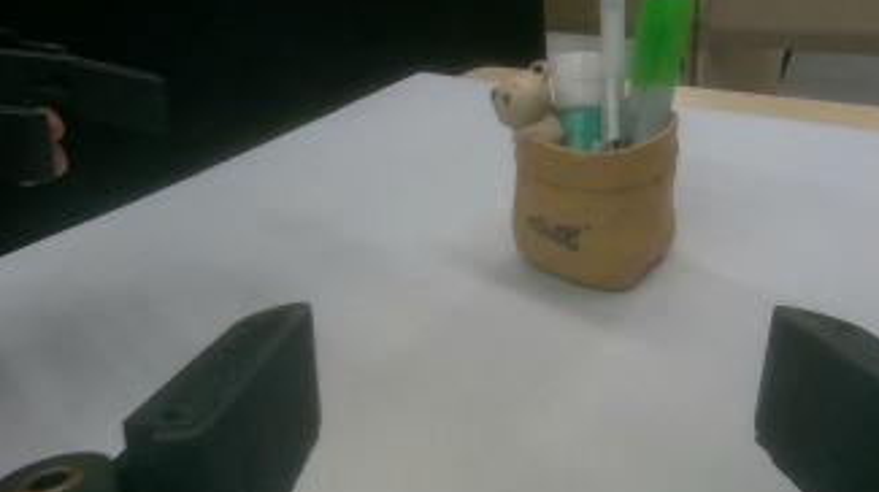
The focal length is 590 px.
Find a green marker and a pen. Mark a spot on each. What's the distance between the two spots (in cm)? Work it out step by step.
Green marker: pixel (669, 4), depth ≈ 25.5 cm
Pen: pixel (609, 41), depth ≈ 27.8 cm
Gap in the image plane ≈ 2.2 cm
Depth gap = 27.8 - 25.5 = 2.3 cm
Straight-line distance = sqrt(gap in the image plane^2 + depth gap^2) = sqrt(2.2^2 + 2.3^2) = 3.2 cm
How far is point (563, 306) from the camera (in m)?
0.30
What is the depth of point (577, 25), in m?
1.97
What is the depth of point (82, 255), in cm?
43.5
